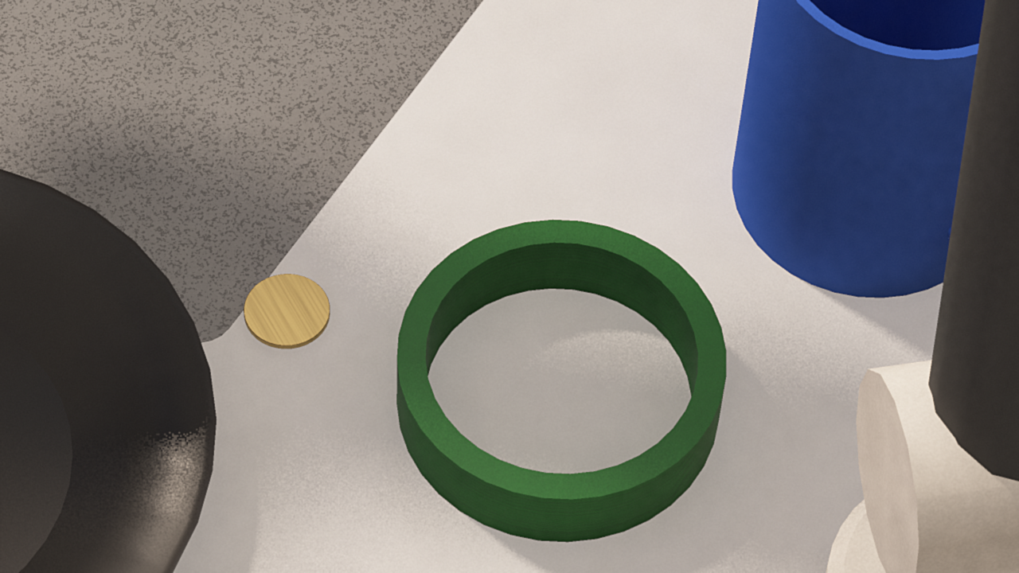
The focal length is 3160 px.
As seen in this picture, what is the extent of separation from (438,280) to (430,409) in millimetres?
43

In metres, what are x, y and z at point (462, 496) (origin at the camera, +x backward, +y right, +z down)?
(-0.871, -0.013, 0.058)

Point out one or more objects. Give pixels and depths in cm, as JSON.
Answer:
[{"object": "coin", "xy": [286, 311], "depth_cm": 91.1}]

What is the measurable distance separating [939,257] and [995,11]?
25.4 centimetres

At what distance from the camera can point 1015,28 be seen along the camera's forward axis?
2.158 ft

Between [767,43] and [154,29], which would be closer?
[767,43]

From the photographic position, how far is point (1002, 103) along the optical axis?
674 mm

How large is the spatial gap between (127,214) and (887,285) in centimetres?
22.3

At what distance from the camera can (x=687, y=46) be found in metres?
0.971

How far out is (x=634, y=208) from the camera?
0.937 metres

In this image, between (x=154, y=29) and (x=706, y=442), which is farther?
(x=154, y=29)

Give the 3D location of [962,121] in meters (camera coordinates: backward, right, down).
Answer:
(-0.854, 0.122, -0.045)

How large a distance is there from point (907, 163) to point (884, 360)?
7.1 cm

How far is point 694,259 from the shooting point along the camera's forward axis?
0.928 meters

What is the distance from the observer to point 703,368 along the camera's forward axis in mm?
879

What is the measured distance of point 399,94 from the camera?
95.7 centimetres

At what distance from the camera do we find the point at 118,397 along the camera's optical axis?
0.883m

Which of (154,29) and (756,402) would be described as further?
(154,29)
